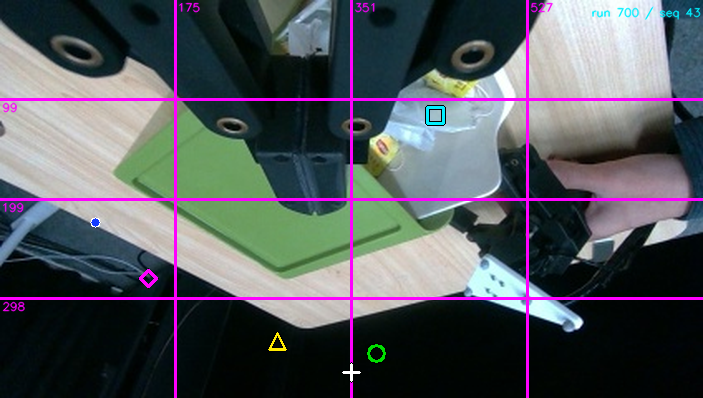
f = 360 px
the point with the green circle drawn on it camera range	122.0 centimeters
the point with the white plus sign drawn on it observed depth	125.4 centimeters
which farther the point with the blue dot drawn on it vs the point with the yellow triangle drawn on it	The point with the yellow triangle drawn on it
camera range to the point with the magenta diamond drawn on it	186.2 centimeters
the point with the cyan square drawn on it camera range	23.2 centimeters
